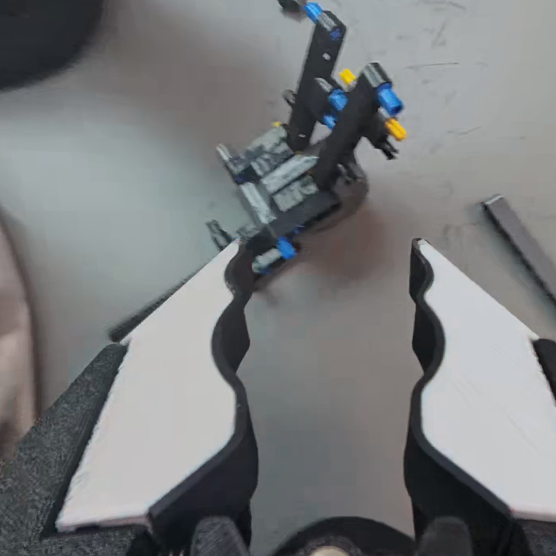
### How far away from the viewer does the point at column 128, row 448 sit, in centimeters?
7.3 cm

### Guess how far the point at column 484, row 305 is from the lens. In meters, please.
0.098 m

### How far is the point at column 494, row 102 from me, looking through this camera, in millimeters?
197 mm

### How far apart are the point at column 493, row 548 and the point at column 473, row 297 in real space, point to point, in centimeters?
5.5 cm

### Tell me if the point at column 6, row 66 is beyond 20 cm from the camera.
yes

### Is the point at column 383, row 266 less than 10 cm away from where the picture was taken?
no

